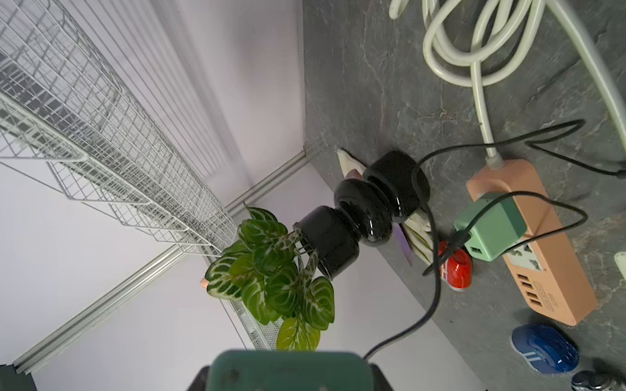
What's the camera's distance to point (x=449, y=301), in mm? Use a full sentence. Along the camera's viewing axis, point (x=449, y=301) is 616 mm out.
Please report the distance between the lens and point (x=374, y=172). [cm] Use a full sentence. From where the picture was taken, point (x=374, y=172) is about 45 cm away.
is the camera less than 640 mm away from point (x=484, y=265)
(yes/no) yes
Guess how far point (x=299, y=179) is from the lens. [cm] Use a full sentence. Along the camera's viewing axis, point (x=299, y=179) is 91 cm out.
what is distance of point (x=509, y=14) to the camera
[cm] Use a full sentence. Point (x=509, y=14) is at a depth of 23 cm.
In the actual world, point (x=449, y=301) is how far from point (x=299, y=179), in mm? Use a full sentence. Measured in 3D, the distance from point (x=449, y=301) to point (x=299, y=179) is 481 mm.
